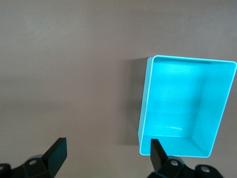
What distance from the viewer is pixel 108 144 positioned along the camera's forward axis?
22.40 inches

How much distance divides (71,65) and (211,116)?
0.499m

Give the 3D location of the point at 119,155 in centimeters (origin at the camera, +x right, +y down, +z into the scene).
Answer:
(0.0, 27.2, 58.5)

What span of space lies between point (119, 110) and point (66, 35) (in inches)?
12.20

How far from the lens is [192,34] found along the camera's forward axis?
46.7 cm

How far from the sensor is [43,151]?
57.1 cm

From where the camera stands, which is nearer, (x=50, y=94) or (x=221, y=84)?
(x=221, y=84)

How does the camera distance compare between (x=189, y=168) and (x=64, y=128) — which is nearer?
(x=189, y=168)

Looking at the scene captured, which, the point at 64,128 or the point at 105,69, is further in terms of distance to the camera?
the point at 64,128

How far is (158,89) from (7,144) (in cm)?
61.8

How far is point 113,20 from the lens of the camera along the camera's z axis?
44.9cm

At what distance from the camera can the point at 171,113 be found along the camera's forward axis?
1.770ft

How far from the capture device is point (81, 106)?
1.717 ft

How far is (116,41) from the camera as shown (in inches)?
18.34

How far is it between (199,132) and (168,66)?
0.892ft

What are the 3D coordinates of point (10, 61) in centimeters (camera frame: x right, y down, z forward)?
(-36.3, -9.4, 47.3)

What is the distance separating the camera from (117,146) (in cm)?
57.3
